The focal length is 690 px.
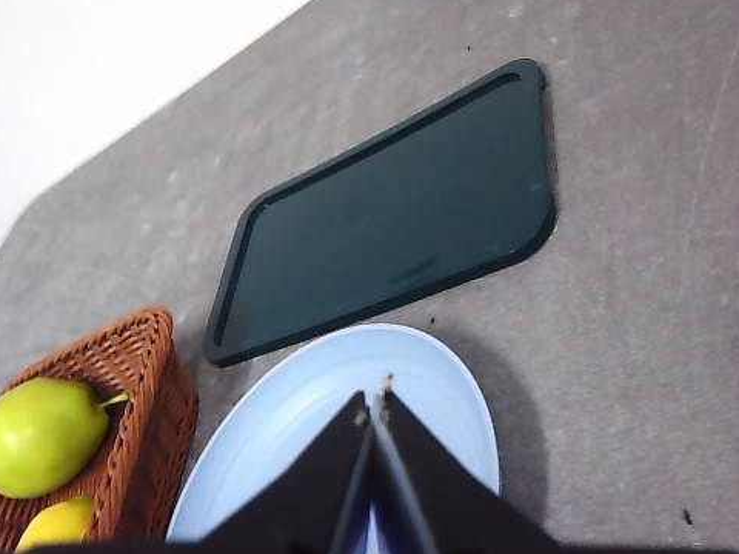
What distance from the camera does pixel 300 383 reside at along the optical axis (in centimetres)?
39.2

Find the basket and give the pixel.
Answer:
[133,354]

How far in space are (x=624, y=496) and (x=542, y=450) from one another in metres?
0.040

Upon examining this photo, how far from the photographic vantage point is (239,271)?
525mm

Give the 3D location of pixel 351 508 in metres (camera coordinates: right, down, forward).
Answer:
(-0.002, 0.031, 0.094)

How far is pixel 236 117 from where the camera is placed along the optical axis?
0.730 meters

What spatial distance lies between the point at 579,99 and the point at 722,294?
163 mm

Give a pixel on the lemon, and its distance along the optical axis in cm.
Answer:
(57,522), 40.9 cm

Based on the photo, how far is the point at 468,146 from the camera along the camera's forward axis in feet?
1.412

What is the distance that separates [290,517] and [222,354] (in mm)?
399

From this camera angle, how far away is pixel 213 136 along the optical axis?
29.30 inches

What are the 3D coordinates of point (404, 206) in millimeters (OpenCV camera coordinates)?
(22, -44, 437)

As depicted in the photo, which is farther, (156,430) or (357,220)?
(357,220)

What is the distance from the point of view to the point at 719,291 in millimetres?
278

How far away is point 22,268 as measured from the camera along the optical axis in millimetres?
919

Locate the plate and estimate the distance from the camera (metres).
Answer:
(270, 433), 0.395 metres

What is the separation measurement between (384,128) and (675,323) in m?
0.292

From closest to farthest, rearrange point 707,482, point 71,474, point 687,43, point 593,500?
1. point 707,482
2. point 593,500
3. point 687,43
4. point 71,474

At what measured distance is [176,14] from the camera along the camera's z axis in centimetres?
82.4

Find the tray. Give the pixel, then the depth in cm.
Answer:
(394, 214), 43.9 cm

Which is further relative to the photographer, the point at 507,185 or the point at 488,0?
the point at 488,0
